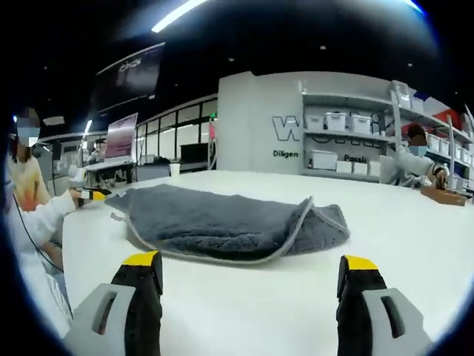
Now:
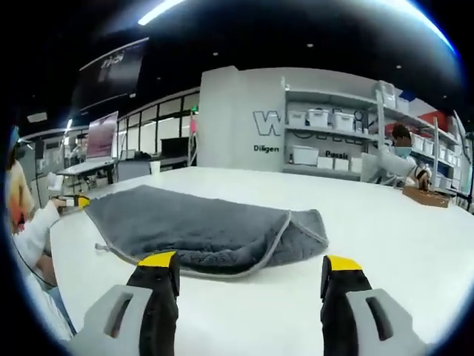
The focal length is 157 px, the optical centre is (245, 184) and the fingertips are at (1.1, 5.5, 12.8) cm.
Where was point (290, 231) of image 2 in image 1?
[311, 219]
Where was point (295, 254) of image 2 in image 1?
[317, 243]
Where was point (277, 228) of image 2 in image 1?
[298, 212]
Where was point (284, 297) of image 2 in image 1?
[306, 284]
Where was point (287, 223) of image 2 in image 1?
[308, 209]
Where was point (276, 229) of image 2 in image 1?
[297, 214]
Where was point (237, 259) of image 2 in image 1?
[258, 244]
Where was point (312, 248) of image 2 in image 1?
[333, 238]
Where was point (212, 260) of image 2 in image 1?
[231, 245]
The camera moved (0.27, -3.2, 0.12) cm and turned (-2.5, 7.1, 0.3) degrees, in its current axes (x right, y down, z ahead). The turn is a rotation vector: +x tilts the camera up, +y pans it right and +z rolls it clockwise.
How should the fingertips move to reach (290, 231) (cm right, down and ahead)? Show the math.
In image 1: (311, 219)
Lens distortion: small
Without the rotation = (311, 219) rotated by (2.5, -7.1, -0.3) degrees = (289, 210)
Shift in y = 210 - 231 = -21 px
Pixels from centre = 210 - 184 = 26 px
Depth = (focal length × move down - pixels from centre × move ahead) / shift = (157 × (-3.2) - 26 × 0.12) / (-21) = (-502.4 - 3.12) / (-21) = -505.52 / (-21) = 24.1 cm
Right of the camera ≈ 7.3 cm
Down from the camera ≈ 7.5 cm
Offset = (right, down, depth) - fingertips = (7.3, 7.5, 24.1) - (1.1, 5.5, 12.8) = (6.2, 2.0, 11.3) cm
Between the fingers? no
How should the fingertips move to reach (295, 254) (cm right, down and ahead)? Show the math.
In image 1: (317, 243)
Lens distortion: large, but it has little effect on this depth
Without the rotation = (317, 243) rotated by (2.5, -7.1, -0.3) degrees = (294, 232)
Shift in y = 232 - 254 = -22 px
Pixels from centre = 232 - 184 = 48 px
Depth = (focal length × move down - pixels from centre × move ahead) / shift = (157 × (-3.2) - 48 × 0.12) / (-22) = (-502.4 - 5.76) / (-22) = -508.16 / (-22) = 23.1 cm
Right of the camera ≈ 8.3 cm
Down from the camera ≈ 11.5 cm
Offset = (right, down, depth) - fingertips = (8.3, 11.5, 23.1) - (1.1, 5.5, 12.8) = (7.2, 6.0, 10.3) cm
Between the fingers? no
